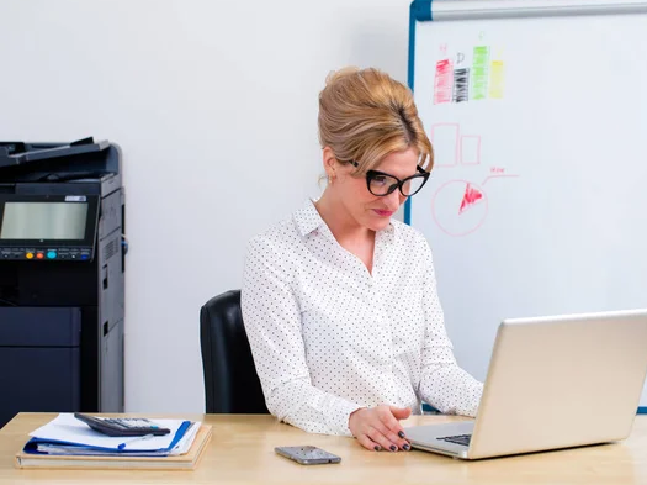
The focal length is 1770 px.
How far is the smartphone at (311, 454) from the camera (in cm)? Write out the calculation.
Edge pixels: (278, 455), (336, 455)
Physical size across the view ~ 8.9 cm
Size in pixels = 336 - 278 = 58 px
Depth = focal length * physical size / size in pixels = 1770 * 8.9 / 58 = 271.6 cm
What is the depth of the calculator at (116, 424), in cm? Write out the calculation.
Edge pixels: (81, 421), (169, 429)
Physical size across the view ~ 14.0 cm
Size in pixels = sqrt((169 - 81)**2 + (429 - 421)**2) = 88 px
Depth = focal length * physical size / size in pixels = 1770 * 14.0 / 88 = 281.6 cm
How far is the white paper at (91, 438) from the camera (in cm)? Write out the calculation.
Edge pixels: (36, 429), (182, 437)
Physical size across the view ~ 22.7 cm
Size in pixels = sqrt((182 - 36)**2 + (437 - 429)**2) = 146 px
Depth = focal length * physical size / size in pixels = 1770 * 22.7 / 146 = 275.2 cm
